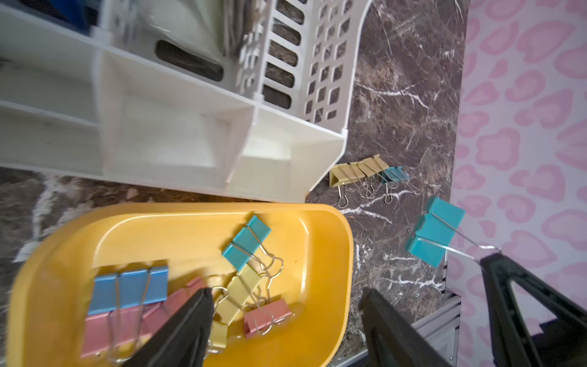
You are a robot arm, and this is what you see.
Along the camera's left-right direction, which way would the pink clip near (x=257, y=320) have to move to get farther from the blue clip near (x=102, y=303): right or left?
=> right
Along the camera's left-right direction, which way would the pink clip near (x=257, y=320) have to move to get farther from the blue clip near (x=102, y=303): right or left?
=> right
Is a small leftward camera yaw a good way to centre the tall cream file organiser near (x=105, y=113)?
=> yes
